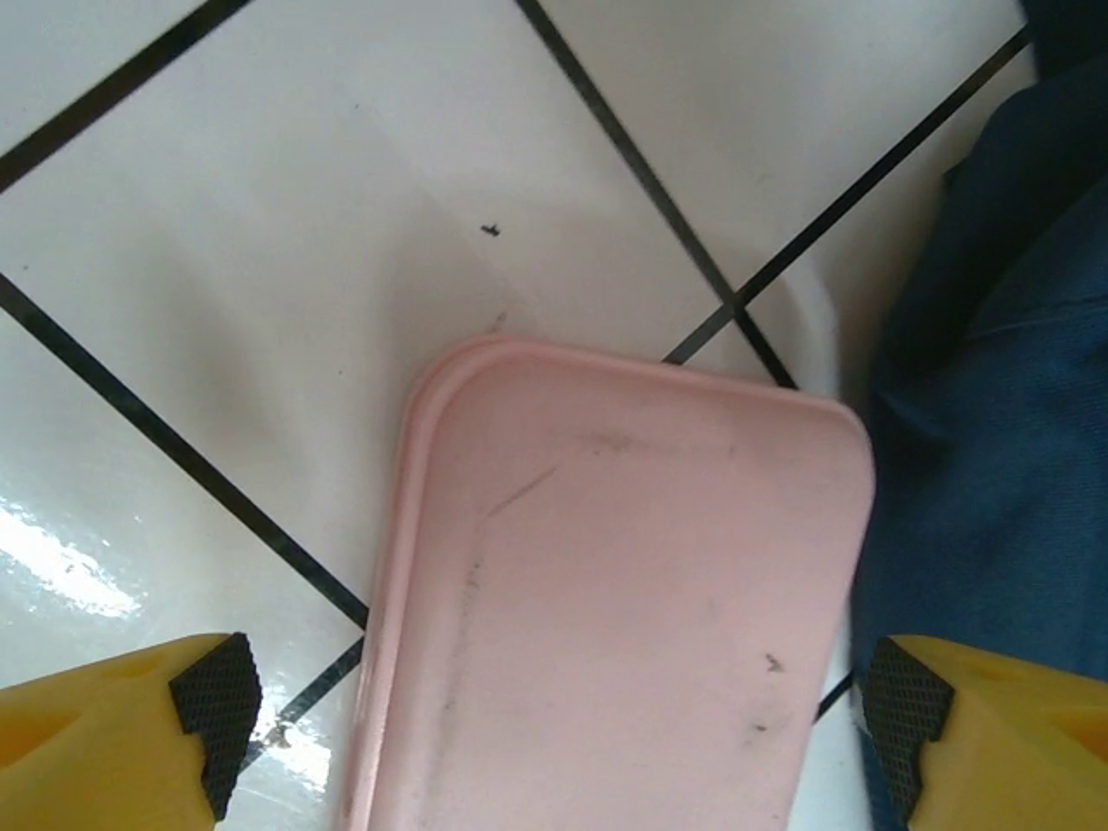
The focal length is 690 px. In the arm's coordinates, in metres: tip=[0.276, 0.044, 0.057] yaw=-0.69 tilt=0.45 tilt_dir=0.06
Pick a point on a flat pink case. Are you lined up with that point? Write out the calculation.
Flat pink case: at (624, 589)
Where the gripper would land: (512, 598)
Gap right in the image: about 0.020 m
Gap up in the image: about -0.001 m
Image right, in the arm's axes = (cos(yaw), sin(yaw)) = (cos(-0.69), sin(-0.69)) = (0.771, -0.637)
Image up, in the arm's axes = (-sin(yaw), cos(yaw)) = (0.637, 0.771)
Move = gap right * image right + gap up * image up = 0.020 * (0.771, -0.637) + (-0.001) * (0.637, 0.771) = (0.015, -0.014) m
Goal = tip + move = (0.276, 0.044) + (0.015, -0.014) = (0.291, 0.030) m
Length of the move = sqrt(0.015^2 + (-0.014)^2) = 0.021 m
Lined up (within 0.02 m)? 0.021 >= 0.02, so no
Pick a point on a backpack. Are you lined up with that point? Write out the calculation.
Backpack: at (996, 433)
Where the gripper would land: (512, 598)
Gap right in the image: about 0.086 m
Gap up in the image: about 0.027 m
Image right, in the arm's axes = (cos(yaw), sin(yaw)) = (cos(-0.69), sin(-0.69)) = (0.771, -0.637)
Image up, in the arm's axes = (-sin(yaw), cos(yaw)) = (0.637, 0.771)
Move = gap right * image right + gap up * image up = 0.086 * (0.771, -0.637) + 0.027 * (0.637, 0.771) = (0.084, -0.034) m
Goal = tip + move = (0.276, 0.044) + (0.084, -0.034) = (0.360, 0.010) m
Length of the move = sqrt(0.084^2 + (-0.034)^2) = 0.091 m
Lined up (within 0.02 m)? 0.091 >= 0.02, so no
